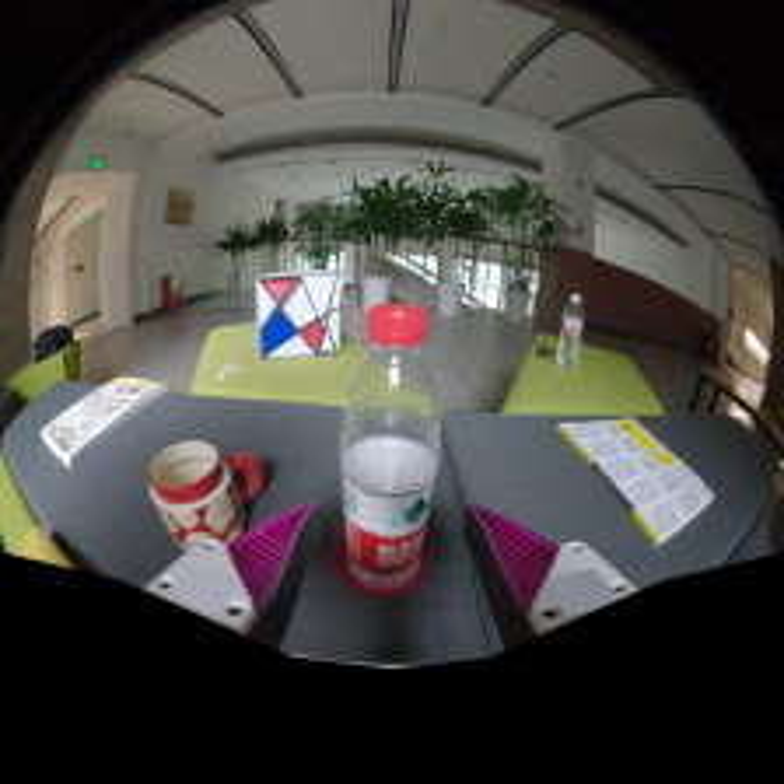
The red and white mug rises 0.089 metres from the work surface.
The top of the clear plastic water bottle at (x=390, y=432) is 0.228 metres above the work surface.
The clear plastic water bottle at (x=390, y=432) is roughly 0.057 metres across.
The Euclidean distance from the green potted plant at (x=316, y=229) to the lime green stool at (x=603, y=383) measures 5.747 metres.
